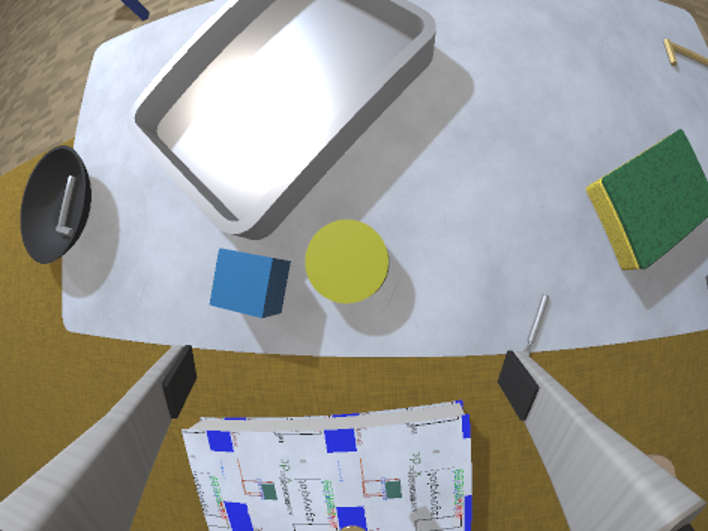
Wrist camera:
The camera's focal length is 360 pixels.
Report the depth value at the cube @ (x=249, y=284).
1. 84 millimeters
2. 309 millimeters
3. 130 millimeters
4. 200 millimeters
4
Which one is deeper in the image, the tray @ (x=279, y=89) or the book @ (x=335, y=485)?
1. the tray
2. the book
1
Please tell me the depth of the cap @ (x=347, y=261) as seen from the camera.
1. 405 millimeters
2. 207 millimeters
2
Using depth, how far is the tray @ (x=279, y=89) from the cube @ (x=249, y=284)?
1. 95 millimeters
2. 144 millimeters
2
